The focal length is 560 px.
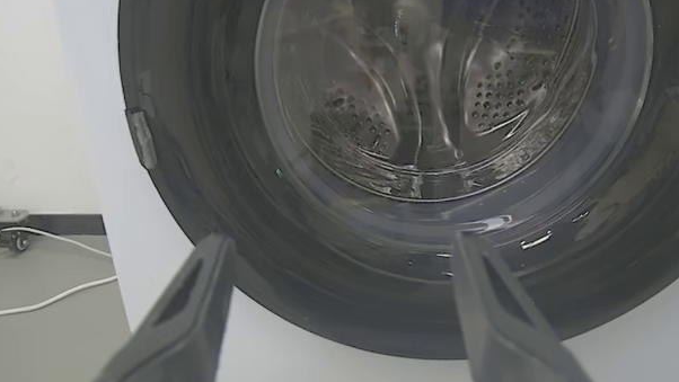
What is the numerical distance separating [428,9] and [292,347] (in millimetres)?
348

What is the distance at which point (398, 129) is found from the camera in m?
0.503

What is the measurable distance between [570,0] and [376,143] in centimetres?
19.7

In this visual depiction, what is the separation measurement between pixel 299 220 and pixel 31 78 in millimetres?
844

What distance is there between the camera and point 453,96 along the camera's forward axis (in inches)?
19.11

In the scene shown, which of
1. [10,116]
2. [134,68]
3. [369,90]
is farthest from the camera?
[10,116]

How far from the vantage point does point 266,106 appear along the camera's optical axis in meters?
0.473

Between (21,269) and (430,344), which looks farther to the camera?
(21,269)

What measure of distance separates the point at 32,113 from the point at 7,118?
0.056 m

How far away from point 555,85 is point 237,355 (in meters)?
0.404

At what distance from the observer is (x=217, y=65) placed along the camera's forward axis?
1.403 ft

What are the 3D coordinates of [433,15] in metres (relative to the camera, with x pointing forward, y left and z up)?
(0.450, -0.076, 0.142)

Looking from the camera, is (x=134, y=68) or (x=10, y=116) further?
(x=10, y=116)

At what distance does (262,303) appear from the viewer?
1.633ft

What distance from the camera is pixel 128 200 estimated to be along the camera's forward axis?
495mm

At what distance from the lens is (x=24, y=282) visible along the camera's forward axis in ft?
3.496

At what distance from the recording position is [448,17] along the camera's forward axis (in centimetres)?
45.0

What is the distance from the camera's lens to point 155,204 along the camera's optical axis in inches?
19.44

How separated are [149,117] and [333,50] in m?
0.159

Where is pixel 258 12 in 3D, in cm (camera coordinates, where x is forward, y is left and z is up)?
(42.9, 6.2, 13.6)

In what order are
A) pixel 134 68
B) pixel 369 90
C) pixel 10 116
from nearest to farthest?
pixel 134 68 → pixel 369 90 → pixel 10 116

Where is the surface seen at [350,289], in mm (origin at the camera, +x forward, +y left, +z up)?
(491, -9, -88)

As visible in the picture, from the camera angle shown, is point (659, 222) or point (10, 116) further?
point (10, 116)
